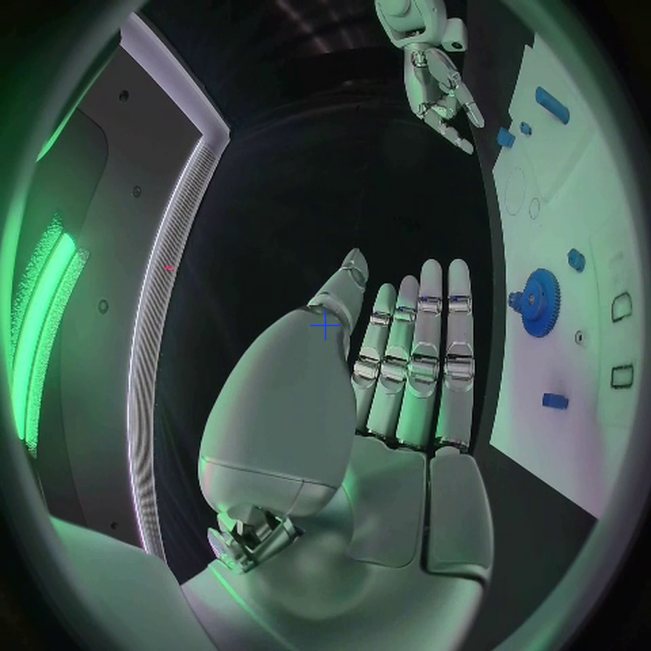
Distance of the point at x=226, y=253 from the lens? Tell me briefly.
Around 83.9 cm.
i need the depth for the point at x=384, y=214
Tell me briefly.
Approximately 54.7 cm.
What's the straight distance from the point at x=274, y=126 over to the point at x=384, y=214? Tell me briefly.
106.4 cm or so.
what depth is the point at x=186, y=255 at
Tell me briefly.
Looks like 105.6 cm.
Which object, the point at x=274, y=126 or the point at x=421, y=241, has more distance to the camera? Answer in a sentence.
I'd go with the point at x=274, y=126.
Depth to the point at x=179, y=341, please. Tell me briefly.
Roughly 88.9 cm.
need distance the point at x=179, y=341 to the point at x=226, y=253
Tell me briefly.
Straight line: 51.4 cm.
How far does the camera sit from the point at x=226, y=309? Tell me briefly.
About 75.5 cm from the camera.
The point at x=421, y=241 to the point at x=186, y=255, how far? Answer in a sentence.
I'd say 141.3 cm.
